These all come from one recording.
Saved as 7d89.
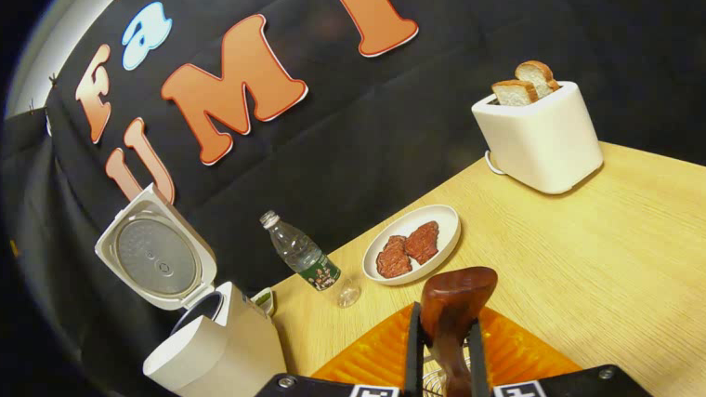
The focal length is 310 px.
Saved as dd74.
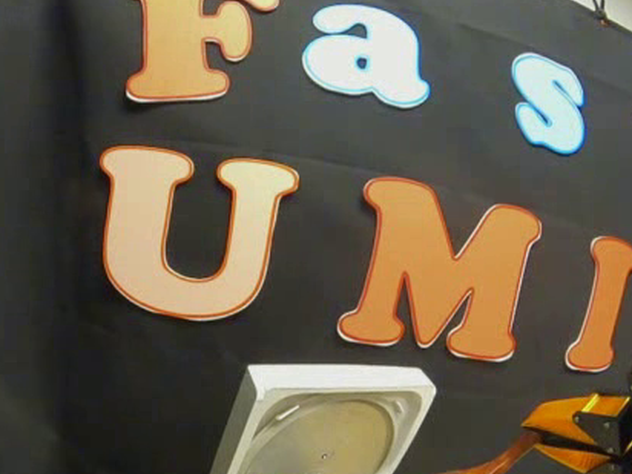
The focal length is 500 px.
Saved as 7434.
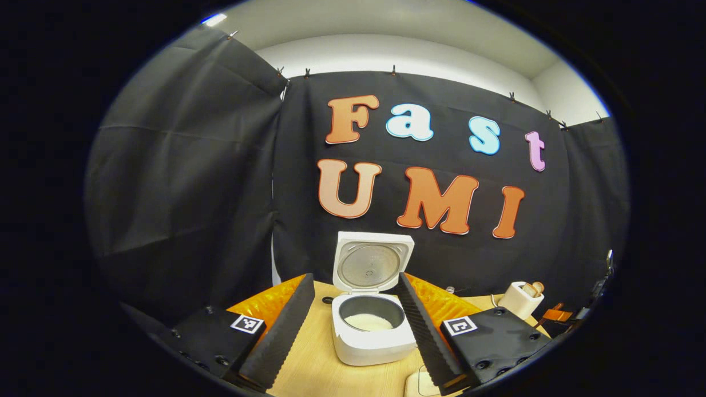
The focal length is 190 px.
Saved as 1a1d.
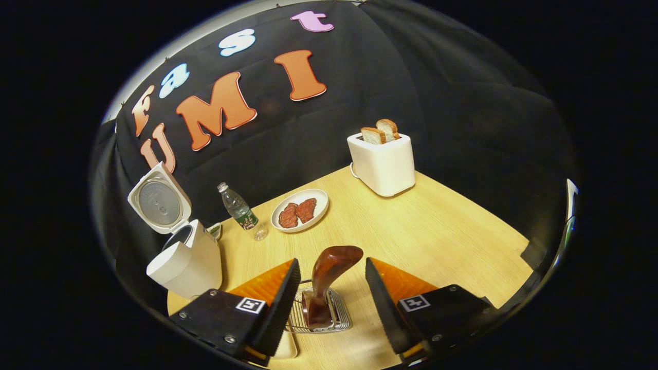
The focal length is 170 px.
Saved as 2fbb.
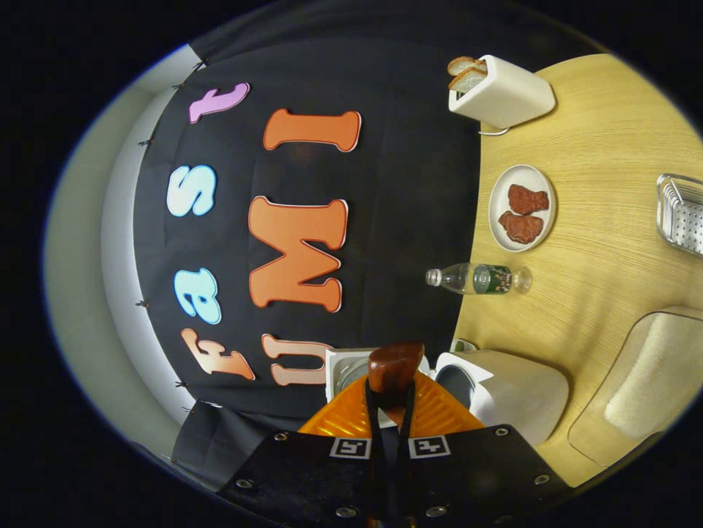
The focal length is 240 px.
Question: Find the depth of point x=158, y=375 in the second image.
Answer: About 82.4 cm

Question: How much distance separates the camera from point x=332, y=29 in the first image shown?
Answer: About 62.7 cm

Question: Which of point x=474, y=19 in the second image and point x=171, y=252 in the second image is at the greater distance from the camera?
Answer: Point x=474, y=19 in the second image

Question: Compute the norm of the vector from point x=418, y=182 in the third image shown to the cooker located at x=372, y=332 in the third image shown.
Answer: About 70.6 cm

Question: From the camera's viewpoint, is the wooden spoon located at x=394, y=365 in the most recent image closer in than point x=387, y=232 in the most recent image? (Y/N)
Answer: Y

